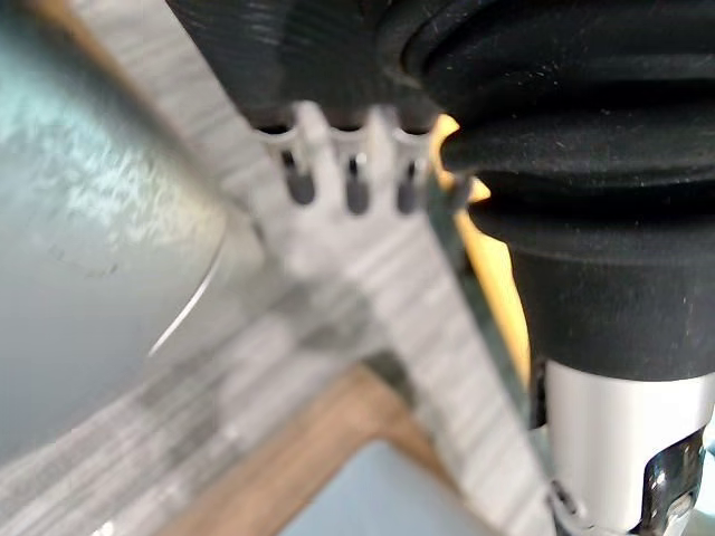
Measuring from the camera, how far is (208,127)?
19.64 inches

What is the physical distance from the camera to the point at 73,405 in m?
0.110

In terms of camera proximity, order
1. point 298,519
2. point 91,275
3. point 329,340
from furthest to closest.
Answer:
point 329,340, point 298,519, point 91,275

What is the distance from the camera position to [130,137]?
0.092m

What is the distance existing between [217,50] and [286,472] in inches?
23.25

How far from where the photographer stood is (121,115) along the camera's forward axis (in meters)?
0.091

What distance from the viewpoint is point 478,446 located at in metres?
0.952

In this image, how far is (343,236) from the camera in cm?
63.0

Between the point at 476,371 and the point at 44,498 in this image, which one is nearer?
the point at 44,498

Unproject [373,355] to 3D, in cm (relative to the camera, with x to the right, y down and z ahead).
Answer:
(1.4, 16.3, 71.3)

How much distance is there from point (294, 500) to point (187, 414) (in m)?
0.218

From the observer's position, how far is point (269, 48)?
68 mm

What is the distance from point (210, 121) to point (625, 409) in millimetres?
570

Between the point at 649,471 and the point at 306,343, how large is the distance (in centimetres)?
54.9

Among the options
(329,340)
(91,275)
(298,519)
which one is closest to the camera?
(91,275)

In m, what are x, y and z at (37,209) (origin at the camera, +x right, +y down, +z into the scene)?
(-0.080, -0.017, 0.082)

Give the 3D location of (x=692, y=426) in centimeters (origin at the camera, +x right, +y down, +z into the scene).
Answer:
(11.6, 5.3, 11.9)

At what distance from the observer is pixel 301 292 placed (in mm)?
608

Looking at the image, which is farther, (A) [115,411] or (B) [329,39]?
(A) [115,411]

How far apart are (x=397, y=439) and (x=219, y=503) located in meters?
0.302

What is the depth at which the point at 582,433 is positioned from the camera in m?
0.136

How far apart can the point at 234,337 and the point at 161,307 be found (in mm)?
518

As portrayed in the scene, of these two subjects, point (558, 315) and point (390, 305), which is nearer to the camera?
point (558, 315)
